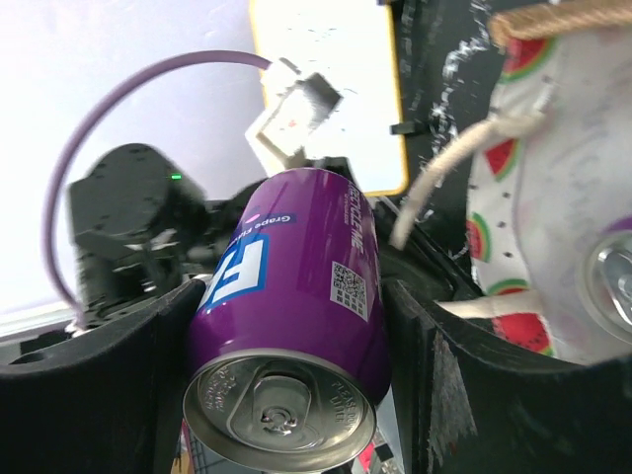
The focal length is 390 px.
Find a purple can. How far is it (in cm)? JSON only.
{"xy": [290, 369], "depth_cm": 10.2}
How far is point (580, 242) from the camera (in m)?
0.203
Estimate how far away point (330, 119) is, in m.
0.522
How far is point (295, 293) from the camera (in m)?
0.108
